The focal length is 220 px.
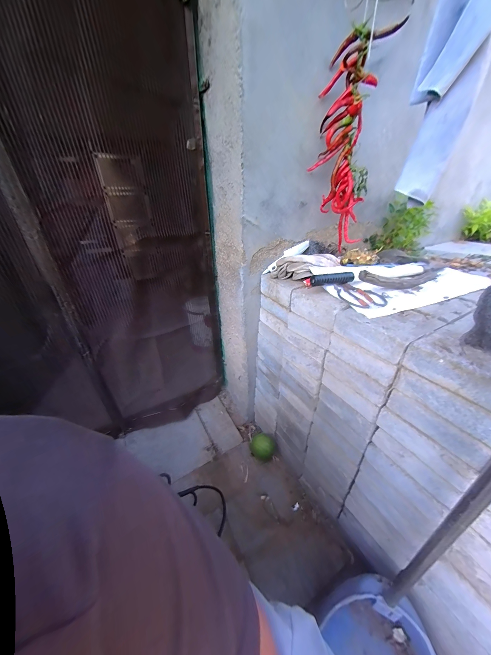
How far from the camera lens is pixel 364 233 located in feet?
2.938

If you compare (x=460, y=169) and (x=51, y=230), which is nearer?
(x=51, y=230)

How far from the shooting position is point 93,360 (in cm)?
73.7

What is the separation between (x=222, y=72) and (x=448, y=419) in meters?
0.851

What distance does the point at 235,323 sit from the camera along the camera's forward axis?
2.772 ft

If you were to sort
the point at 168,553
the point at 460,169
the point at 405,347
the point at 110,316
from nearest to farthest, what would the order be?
the point at 168,553, the point at 405,347, the point at 110,316, the point at 460,169

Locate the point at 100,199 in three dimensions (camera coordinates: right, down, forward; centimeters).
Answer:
(-37.5, -33.1, 58.1)

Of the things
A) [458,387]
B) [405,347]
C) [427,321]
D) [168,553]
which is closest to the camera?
[168,553]

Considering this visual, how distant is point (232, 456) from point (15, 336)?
0.804 meters

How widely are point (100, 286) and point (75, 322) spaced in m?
0.131

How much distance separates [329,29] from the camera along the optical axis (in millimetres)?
521

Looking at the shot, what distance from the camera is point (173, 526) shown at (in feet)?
0.516

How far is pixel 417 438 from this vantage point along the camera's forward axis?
0.398 metres

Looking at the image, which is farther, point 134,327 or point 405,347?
point 134,327

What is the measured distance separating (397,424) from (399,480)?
0.121m

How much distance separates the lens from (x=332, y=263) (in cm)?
66.7

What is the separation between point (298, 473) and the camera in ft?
2.564

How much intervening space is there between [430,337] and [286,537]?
68.8 centimetres

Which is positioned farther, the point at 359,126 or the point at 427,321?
the point at 359,126

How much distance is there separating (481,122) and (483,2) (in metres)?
0.860

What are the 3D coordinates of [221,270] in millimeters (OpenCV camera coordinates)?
(-94, -219, 866)

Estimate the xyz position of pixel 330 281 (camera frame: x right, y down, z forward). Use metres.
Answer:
(0.212, -0.114, 0.562)

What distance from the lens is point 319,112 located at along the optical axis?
1.944ft
